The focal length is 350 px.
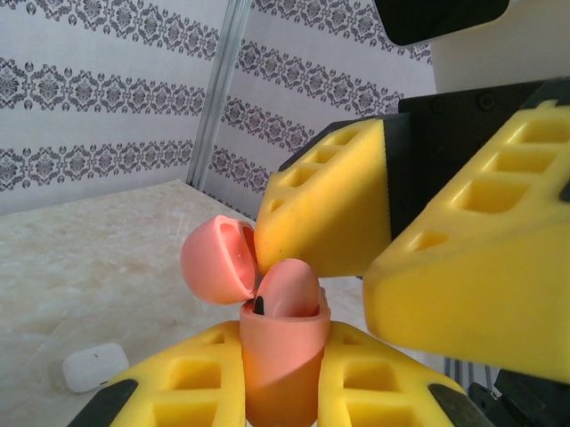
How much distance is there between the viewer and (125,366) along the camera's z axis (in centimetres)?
37.2

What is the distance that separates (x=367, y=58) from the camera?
71.4cm

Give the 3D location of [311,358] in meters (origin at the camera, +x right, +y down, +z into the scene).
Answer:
(0.007, 0.030, 0.074)

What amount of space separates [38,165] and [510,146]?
2.266 feet

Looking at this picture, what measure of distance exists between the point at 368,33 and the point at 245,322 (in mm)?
762

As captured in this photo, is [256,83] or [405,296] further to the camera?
[256,83]

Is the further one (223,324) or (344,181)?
(344,181)

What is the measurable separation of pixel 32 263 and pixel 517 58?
573 millimetres

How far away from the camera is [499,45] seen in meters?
0.114

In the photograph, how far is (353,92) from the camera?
0.743 m

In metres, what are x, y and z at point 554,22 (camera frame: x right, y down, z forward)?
(0.081, -0.057, 0.102)

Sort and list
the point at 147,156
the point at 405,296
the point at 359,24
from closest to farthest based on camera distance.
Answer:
the point at 405,296 < the point at 359,24 < the point at 147,156

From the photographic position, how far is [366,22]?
2.291ft

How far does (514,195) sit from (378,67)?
0.728 metres

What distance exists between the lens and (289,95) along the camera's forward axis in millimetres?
807

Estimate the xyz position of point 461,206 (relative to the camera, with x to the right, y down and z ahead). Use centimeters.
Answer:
(3.7, -0.2, 7.0)

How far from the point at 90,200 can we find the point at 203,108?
36.3 centimetres

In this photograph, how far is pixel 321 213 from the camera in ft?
0.346

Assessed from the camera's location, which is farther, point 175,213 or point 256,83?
point 256,83

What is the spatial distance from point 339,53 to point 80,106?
0.515 meters

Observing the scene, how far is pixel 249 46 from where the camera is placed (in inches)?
32.43

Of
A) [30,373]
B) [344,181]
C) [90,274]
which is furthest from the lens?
[90,274]

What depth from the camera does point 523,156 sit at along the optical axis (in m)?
0.071
